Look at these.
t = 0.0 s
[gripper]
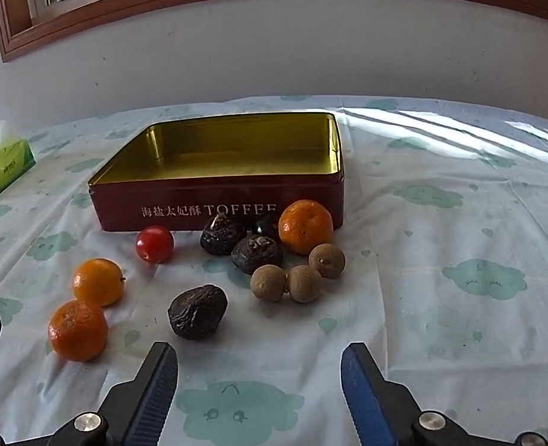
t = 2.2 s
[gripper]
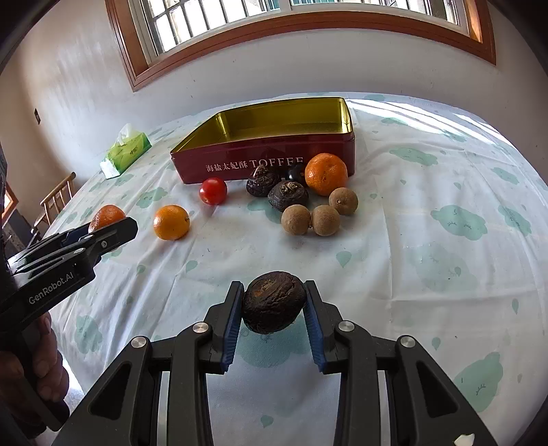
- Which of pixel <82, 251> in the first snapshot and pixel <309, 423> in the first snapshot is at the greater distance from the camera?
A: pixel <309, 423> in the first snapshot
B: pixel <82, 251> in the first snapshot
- B
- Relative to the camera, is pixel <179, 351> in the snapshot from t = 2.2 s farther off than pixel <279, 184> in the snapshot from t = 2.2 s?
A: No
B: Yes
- A
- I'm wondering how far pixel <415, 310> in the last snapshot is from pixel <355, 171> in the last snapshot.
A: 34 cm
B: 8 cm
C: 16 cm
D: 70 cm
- C
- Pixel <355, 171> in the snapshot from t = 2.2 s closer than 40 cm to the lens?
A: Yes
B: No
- A
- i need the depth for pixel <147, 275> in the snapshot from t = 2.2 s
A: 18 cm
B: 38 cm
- A
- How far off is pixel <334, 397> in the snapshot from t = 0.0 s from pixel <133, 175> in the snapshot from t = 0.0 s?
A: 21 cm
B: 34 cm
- B
